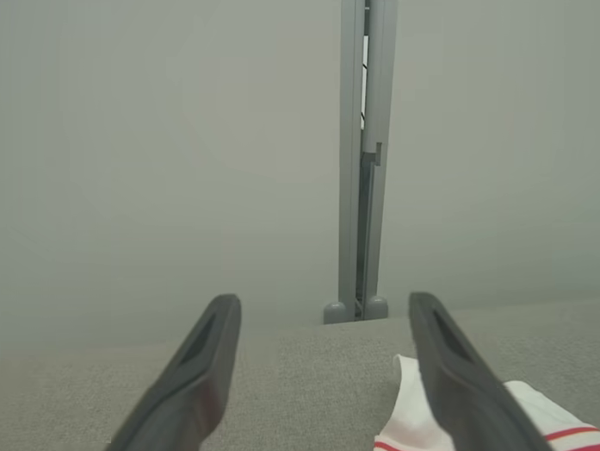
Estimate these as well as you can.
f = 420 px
Of the spot at column 456, row 398 and the spot at column 264, row 366, which lies nearer to the camera?
(A) the spot at column 456, row 398 (B) the spot at column 264, row 366
-> A
For this image, determine the depth of the spot at column 176, row 21.
(A) 22 inches (B) 44 inches
-> A
Please give distance of the spot at column 128, row 209 from the spot at column 10, row 260.
(A) 8 inches (B) 12 inches
-> A
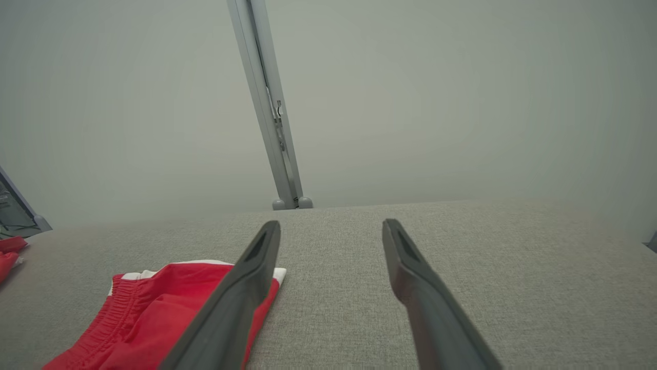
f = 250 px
Of the spot at column 71, row 239 and the spot at column 499, row 186, which lies nearer to the camera?
(A) the spot at column 499, row 186 (B) the spot at column 71, row 239
-> B
For this image, determine the depth of the spot at column 346, row 190.
(A) 28 inches (B) 14 inches
-> A
Please give distance of the spot at column 499, row 186 from the spot at column 170, row 106.
(A) 34 inches (B) 18 inches
-> A
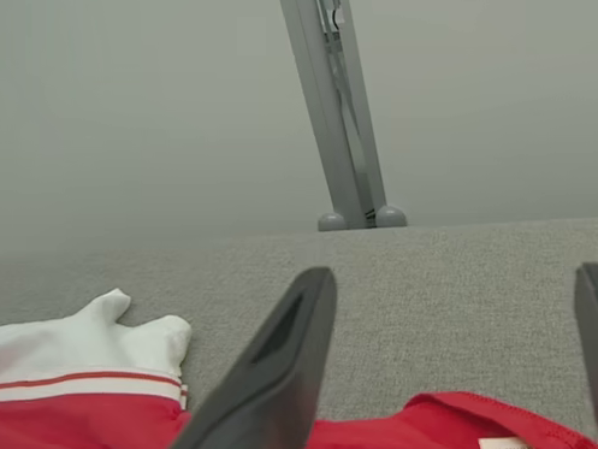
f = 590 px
Of the spot at column 510, row 177 and the spot at column 203, row 143, which lies nearer to the camera?
(A) the spot at column 203, row 143 (B) the spot at column 510, row 177
-> B
For this image, determine the depth of the spot at column 438, row 230.
(A) 4 inches (B) 8 inches (C) 18 inches (D) 2 inches
-> C
Please give distance of the spot at column 234, row 188 from the spot at column 510, row 177.
(A) 9 inches (B) 14 inches
-> B
